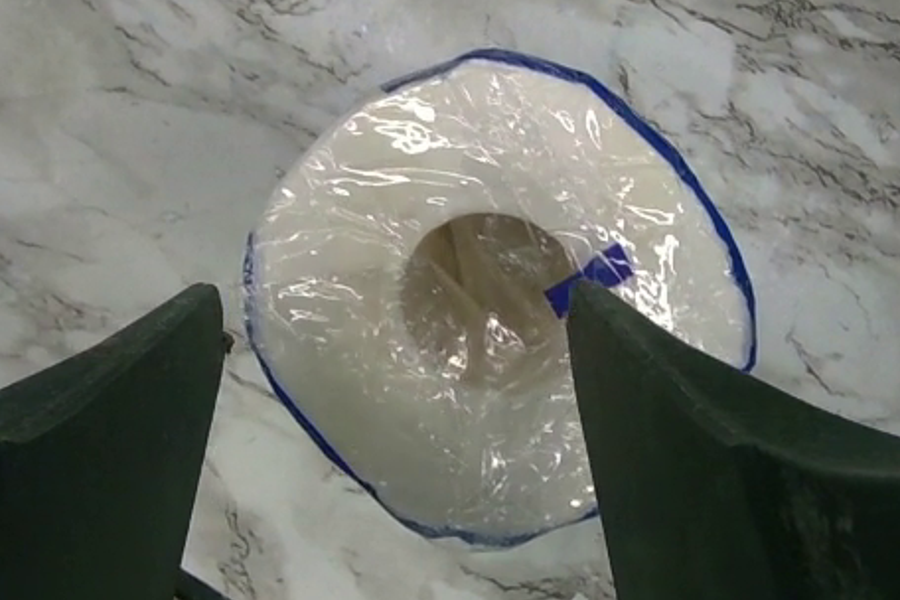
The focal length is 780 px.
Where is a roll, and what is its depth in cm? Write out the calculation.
Location: (421, 251)
Opposite edges: (323, 448), (659, 137)
Apparent span = sqrt((659 - 323)**2 + (448 - 137)**2) = 458 px
True span ~ 9.9 cm
Distance from the camera = focal length * true span / apparent span = 780 * 9.9 / 458 = 16.9 cm
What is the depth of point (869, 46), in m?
0.265
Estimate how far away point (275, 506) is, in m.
0.290
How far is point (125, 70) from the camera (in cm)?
28.5
